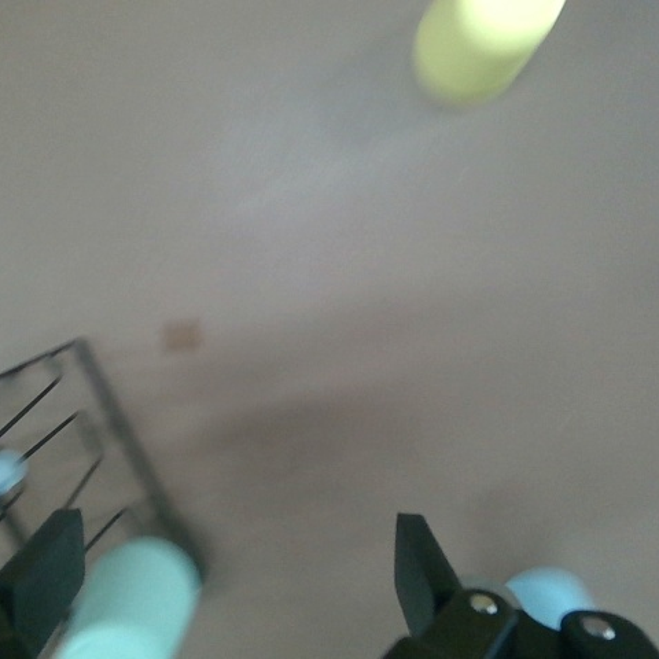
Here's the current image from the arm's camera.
### In the end effector frame, what up/down move lines me up with the light blue cup at [553, 593]? I need it in cm. A rough figure will do.
16 down

### Side offset from my fingertips to the light blue cup at [553, 593]? I need it in cm. A rough figure will do.
22 right

### How much reach is still needed along the approach axis to get level with the rack at [41, 426]? I need it in cm. A rough figure will do.
26

### What's the approach-axis offset to the light blue cup at [553, 593] from the fingertips? I need it in cm. A rough figure will do.
21

### In the left-right direction, how far is the rack at [41, 426] from the fingers? I need it in cm. A rough figure will do.
18 left

